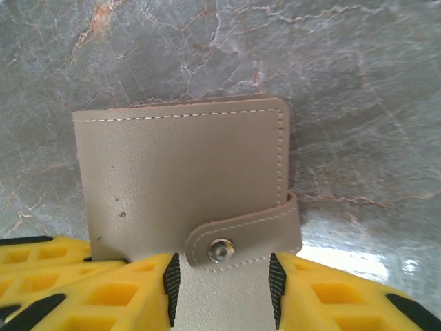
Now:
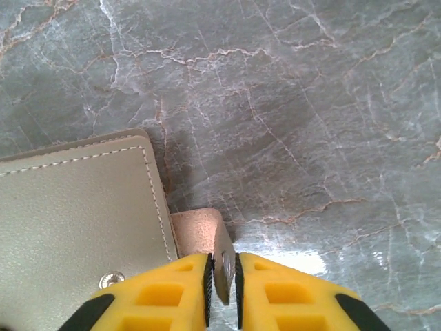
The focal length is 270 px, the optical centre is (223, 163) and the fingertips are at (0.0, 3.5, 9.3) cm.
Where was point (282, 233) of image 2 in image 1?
[375, 217]
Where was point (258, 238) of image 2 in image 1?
[345, 219]
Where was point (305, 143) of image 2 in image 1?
[423, 119]
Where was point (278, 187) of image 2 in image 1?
[378, 166]
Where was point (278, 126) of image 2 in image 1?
[392, 97]
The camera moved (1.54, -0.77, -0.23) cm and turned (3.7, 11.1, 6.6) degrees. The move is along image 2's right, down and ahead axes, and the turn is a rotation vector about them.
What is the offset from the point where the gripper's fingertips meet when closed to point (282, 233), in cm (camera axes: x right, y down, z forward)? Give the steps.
Same point in image 1: (375, 217)
Lens distortion: small
Without the rotation = (375, 217) rotated by (-3.7, -11.1, -6.6) degrees = (319, 216)
Shift in x = 319 - 282 = 37 px
Pixels from centre = 319 - 223 = 96 px
Depth = (focal length × move right - pixels from centre × move ahead) / shift = (270 × 1.54 - 96 × (-0.23)) / 37 = (415.8 - (-22.08)) / 37 = 437.88 / 37 = 11.8 cm
Right of the camera = (x - centre x) × depth / focal length = (282 - 223) × 11.8 / 270 = 2.6 cm
Down from the camera = (y - centre y) × depth / focal length = (233 - 163) × 11.8 / 270 = 3.1 cm
Offset = (right, down, depth) - fingertips = (2.6, 3.1, 11.8) - (0.0, 3.5, 9.3) = (2.6, -0.4, 2.5) cm
If I closed now, would that point be between the fingertips? no
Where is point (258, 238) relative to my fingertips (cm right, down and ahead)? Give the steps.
Same point in image 1: (345, 219)
Lens distortion: small
Without the rotation = (345, 219) rotated by (-3.7, -11.1, -6.6) degrees = (294, 222)
Shift in x = 294 - 258 = 36 px
Pixels from centre = 294 - 223 = 71 px
Depth = (focal length × move right - pixels from centre × move ahead) / shift = (270 × 1.54 - 71 × (-0.23)) / 36 = (415.8 - (-16.33)) / 36 = 432.13 / 36 = 12.0 cm
Right of the camera = (x - centre x) × depth / focal length = (258 - 223) × 12.0 / 270 = 1.6 cm
Down from the camera = (y - centre y) × depth / focal length = (238 - 163) × 12.0 / 270 = 3.3 cm
Offset = (right, down, depth) - fingertips = (1.6, 3.3, 12.0) - (0.0, 3.5, 9.3) = (1.6, -0.2, 2.7) cm
If I closed now, would that point be between the fingertips? no
